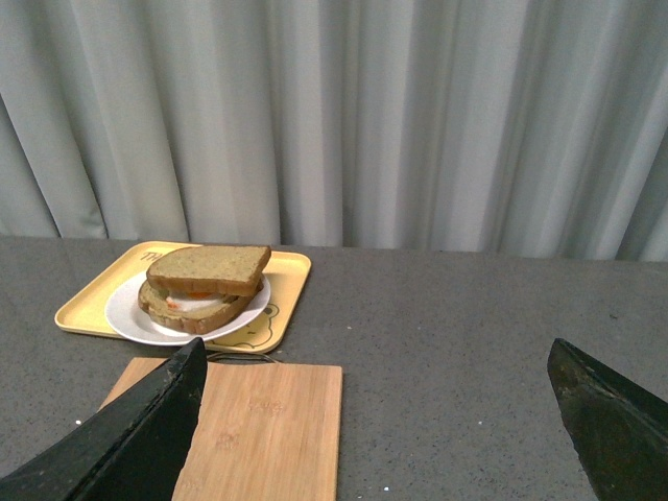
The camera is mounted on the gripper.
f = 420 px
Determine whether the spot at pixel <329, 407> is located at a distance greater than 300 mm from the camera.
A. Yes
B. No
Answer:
A
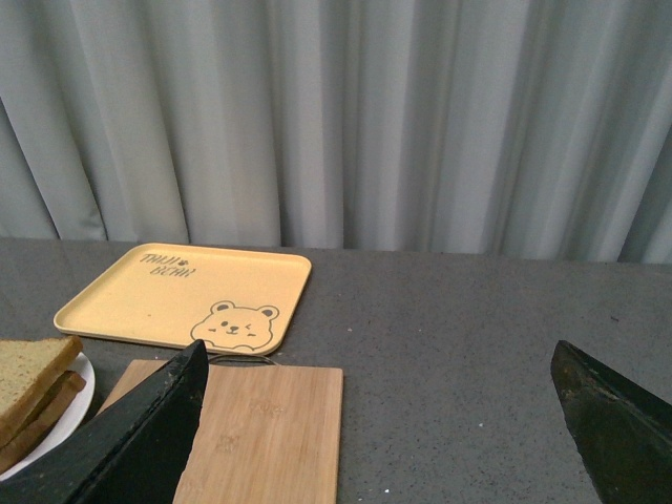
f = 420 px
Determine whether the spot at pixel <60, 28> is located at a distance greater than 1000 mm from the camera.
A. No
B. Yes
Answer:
A
